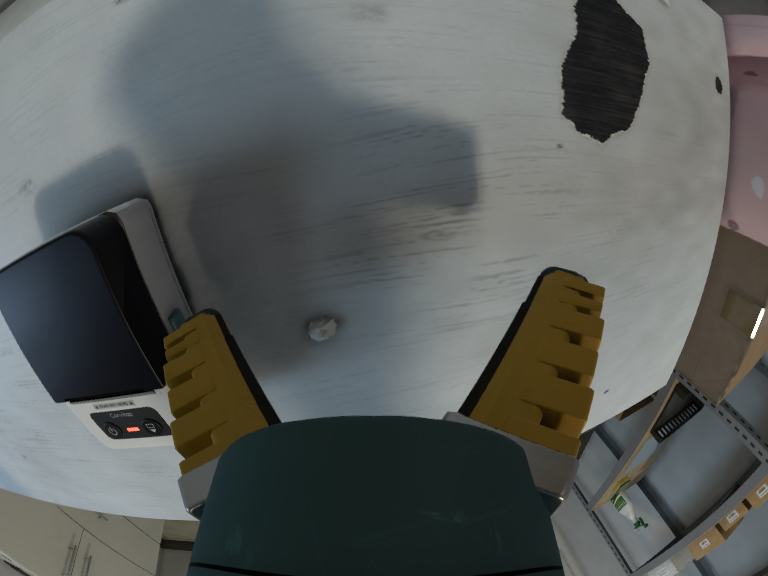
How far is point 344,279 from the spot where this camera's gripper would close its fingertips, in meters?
0.058

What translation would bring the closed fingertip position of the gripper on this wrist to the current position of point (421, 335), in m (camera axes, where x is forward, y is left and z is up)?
(0.078, -0.024, -0.015)

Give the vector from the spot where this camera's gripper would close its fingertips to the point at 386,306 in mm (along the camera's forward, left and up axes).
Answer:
(64, -3, 3)

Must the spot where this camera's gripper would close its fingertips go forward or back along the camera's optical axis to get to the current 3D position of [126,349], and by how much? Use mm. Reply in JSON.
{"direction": "back", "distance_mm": 18}

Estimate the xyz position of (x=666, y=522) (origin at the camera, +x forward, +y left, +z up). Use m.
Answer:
(0.939, -1.447, -1.201)

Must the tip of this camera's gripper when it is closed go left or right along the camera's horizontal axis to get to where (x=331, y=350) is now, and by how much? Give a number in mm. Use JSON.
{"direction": "left", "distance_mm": 28}

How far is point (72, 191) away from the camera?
0.115m

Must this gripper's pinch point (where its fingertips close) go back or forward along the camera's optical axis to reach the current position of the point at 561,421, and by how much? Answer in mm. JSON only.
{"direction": "back", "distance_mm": 60}

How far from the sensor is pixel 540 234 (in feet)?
0.597

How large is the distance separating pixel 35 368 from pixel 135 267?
8.3cm

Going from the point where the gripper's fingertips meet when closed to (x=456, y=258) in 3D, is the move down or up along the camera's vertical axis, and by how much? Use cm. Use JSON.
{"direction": "up", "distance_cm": 2.9}

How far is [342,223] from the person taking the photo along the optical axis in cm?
15.7

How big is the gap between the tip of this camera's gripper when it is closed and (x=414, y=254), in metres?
0.064

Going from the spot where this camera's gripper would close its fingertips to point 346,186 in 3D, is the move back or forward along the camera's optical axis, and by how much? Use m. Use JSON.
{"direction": "forward", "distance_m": 0.032}

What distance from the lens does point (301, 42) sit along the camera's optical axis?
0.115 metres

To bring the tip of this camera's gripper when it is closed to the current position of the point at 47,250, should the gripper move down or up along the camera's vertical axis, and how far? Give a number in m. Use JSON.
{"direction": "up", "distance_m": 0.027}

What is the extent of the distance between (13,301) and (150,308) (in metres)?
0.073

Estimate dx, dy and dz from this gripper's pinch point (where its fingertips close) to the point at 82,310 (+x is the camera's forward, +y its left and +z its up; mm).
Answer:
(-28, 113, 4)

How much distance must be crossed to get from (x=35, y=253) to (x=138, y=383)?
6.9 centimetres

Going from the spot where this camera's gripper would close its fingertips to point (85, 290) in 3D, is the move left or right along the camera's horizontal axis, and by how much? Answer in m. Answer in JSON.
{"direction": "left", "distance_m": 0.107}
